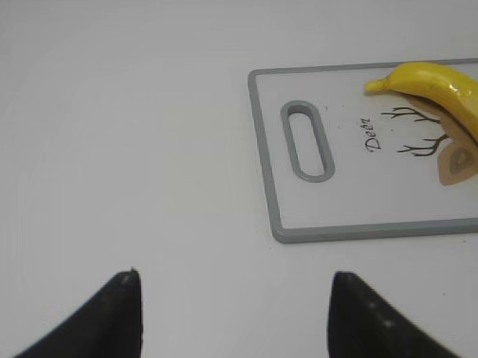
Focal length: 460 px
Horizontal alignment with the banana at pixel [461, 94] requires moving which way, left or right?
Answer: right
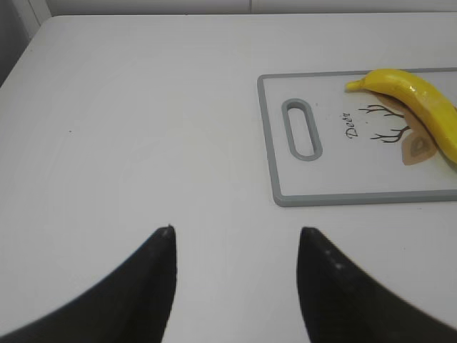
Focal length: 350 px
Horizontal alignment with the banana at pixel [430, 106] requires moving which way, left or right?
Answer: right
